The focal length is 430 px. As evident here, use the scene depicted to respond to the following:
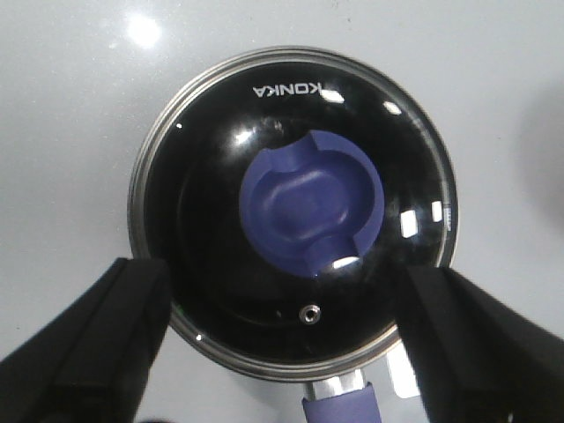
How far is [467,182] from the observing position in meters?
0.33

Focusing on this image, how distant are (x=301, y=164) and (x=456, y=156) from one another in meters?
0.19

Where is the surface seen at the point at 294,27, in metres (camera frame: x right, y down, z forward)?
(0.009, -0.126, 0.332)

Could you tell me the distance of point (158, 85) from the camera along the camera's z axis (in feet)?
1.05

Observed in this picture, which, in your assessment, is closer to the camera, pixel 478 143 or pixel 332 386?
pixel 332 386

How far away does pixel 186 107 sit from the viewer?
0.23 meters

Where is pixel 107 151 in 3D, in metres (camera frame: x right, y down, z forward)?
(-0.126, -0.029, 0.314)

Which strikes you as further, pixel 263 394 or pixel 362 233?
pixel 263 394

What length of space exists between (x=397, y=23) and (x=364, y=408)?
273 mm

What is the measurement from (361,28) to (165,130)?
189 millimetres

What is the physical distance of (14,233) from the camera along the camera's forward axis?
0.996 ft

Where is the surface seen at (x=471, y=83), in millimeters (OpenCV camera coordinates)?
(147, -85, 339)

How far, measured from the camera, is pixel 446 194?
0.23 metres

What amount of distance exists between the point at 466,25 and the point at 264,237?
0.891ft

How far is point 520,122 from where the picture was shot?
0.34 meters

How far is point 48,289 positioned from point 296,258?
0.21 meters

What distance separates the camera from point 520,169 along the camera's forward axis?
1.100ft

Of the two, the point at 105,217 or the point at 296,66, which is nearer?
the point at 296,66

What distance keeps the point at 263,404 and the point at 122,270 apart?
0.811ft

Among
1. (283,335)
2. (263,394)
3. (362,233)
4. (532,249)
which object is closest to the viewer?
(362,233)

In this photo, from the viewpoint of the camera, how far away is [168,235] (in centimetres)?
22.3

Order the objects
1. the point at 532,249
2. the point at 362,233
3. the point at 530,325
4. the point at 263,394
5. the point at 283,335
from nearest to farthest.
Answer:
the point at 530,325 < the point at 362,233 < the point at 283,335 < the point at 263,394 < the point at 532,249

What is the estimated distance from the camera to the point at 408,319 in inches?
3.96
